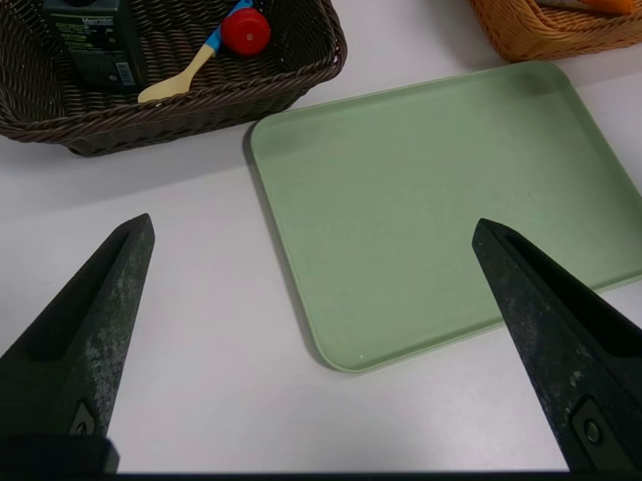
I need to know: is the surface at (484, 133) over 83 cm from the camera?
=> No
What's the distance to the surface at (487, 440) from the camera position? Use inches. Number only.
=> 15.0
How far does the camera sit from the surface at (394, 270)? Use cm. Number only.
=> 42.0
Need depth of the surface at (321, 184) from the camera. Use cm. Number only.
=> 43.9
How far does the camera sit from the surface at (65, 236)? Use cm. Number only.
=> 38.1
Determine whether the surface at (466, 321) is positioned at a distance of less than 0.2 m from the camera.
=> No
